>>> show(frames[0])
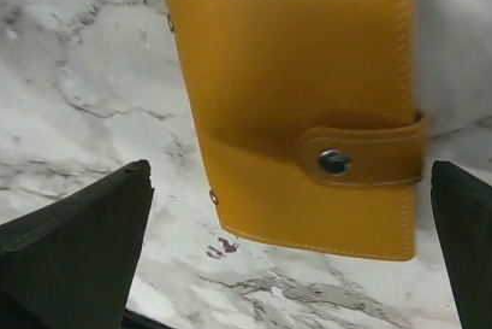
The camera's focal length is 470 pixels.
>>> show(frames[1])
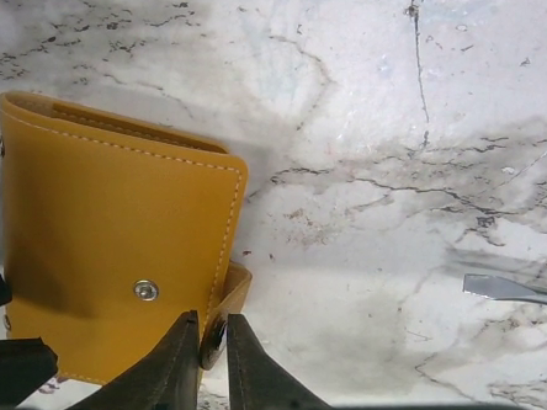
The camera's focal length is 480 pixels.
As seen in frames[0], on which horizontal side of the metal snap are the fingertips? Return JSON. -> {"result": "left"}
